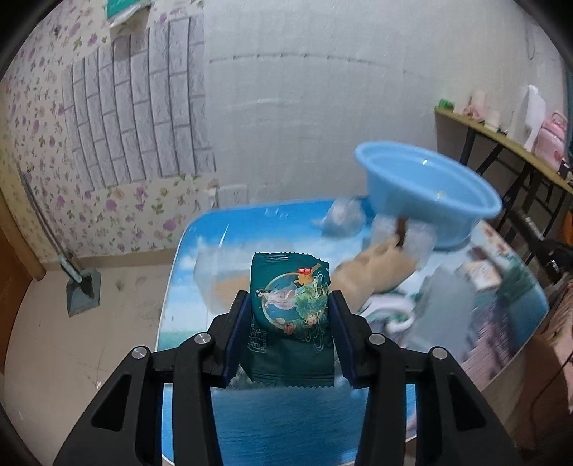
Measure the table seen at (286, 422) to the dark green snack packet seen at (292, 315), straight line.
It comes to 104mm.
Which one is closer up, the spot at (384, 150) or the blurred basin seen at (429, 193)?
That would be the blurred basin seen at (429, 193).
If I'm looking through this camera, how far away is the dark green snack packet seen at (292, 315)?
Close to 105mm.
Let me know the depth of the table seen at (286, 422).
Close to 125mm.
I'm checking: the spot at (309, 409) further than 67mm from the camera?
yes
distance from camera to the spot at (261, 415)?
130mm from the camera.
